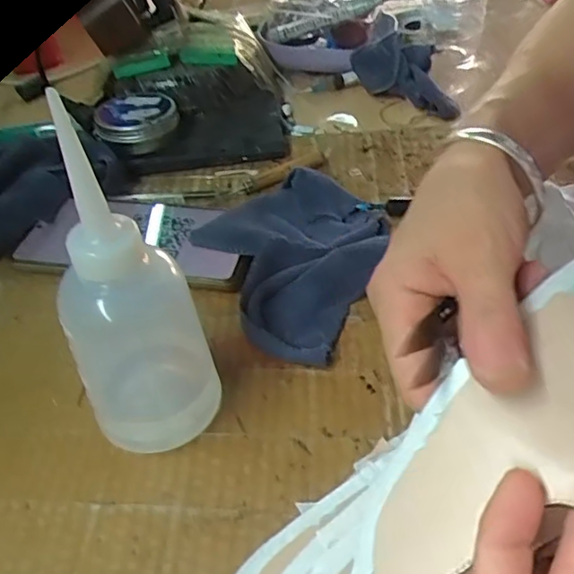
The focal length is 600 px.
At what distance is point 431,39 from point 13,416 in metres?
0.531

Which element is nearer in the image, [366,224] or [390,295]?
[390,295]

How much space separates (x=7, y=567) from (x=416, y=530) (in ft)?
0.596

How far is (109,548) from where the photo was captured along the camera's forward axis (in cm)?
26.9

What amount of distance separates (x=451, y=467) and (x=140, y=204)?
0.309 metres

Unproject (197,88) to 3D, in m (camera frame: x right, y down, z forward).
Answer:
(-0.078, -0.175, 0.526)

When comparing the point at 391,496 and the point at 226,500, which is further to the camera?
the point at 226,500

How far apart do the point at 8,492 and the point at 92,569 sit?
6.1 centimetres

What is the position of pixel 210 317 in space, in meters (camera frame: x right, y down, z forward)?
(-0.048, 0.019, 0.372)

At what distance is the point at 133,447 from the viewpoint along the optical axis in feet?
0.971

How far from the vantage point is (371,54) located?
568 mm

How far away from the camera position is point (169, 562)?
0.261 meters

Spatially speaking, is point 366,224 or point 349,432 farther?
point 366,224

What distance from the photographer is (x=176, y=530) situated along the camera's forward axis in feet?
0.891

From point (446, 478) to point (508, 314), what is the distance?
0.062 meters

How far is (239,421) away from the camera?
315mm

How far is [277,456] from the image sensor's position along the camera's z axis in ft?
0.968

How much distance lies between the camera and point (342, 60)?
0.585 metres

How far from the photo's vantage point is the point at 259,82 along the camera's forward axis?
21.82 inches

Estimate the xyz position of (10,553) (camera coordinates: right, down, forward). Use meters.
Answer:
(-0.125, 0.120, 0.269)

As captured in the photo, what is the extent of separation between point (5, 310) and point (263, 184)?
0.202 m

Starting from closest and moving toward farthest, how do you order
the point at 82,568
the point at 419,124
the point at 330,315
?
the point at 82,568
the point at 330,315
the point at 419,124

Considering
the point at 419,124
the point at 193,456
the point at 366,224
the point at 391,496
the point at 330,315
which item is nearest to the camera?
the point at 391,496
